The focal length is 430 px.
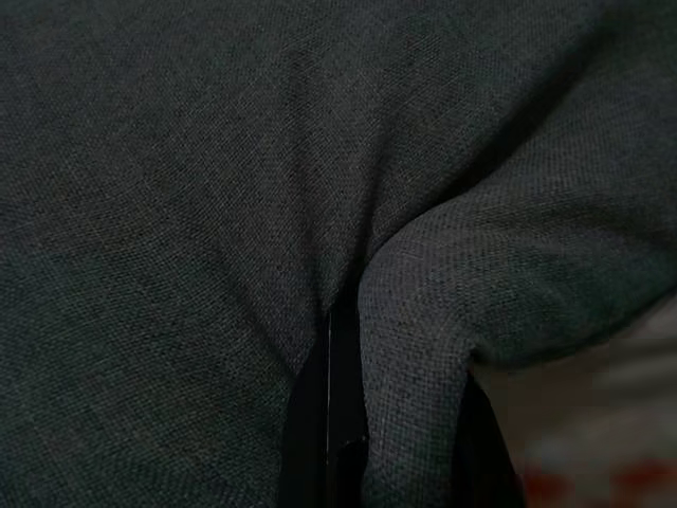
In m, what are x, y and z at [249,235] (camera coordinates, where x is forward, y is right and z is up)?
(0.093, -0.019, 0.003)

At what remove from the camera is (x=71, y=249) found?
8.7 centimetres

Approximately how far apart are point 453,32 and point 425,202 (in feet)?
0.129

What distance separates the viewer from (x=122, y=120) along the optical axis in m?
0.098

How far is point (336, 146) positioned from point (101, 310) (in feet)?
0.192

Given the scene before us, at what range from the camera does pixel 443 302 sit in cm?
7.0

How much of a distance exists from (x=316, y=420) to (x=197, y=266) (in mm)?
41

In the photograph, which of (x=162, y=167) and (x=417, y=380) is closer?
(x=417, y=380)

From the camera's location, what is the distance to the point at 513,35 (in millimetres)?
94

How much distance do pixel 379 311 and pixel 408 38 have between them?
6.2 cm

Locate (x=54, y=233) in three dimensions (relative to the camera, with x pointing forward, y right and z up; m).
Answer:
(0.088, -0.059, 0.003)

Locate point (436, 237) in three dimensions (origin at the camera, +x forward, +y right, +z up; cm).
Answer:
(8.0, 1.8, 0.2)

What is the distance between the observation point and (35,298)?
3.33 inches

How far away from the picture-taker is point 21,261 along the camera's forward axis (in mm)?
87

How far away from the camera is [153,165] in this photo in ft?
0.312

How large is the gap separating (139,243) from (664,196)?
11.1 cm

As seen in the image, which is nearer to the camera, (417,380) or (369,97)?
(417,380)

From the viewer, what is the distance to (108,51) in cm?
10.4

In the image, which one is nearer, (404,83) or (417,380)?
(417,380)

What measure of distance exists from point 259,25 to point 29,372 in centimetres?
8.8

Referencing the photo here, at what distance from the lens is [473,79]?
3.68 inches
